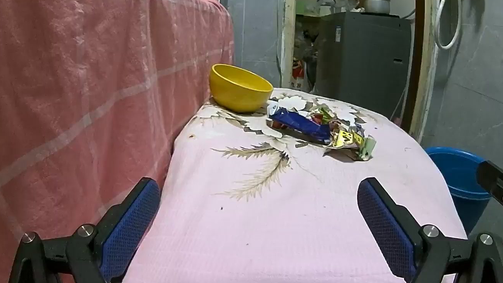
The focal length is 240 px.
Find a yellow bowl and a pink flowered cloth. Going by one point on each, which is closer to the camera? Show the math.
Yellow bowl: pixel (238, 90), depth ~ 44.2 cm
Pink flowered cloth: pixel (80, 61), depth ~ 14.1 cm
Depths: 14.1 < 44.2
Answer: pink flowered cloth
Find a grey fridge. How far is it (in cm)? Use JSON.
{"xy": [364, 51], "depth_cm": 125.6}
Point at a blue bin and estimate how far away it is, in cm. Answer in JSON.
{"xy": [452, 166], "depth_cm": 51.1}
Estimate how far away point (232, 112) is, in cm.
48.0
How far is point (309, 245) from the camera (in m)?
0.182
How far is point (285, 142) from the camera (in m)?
0.371
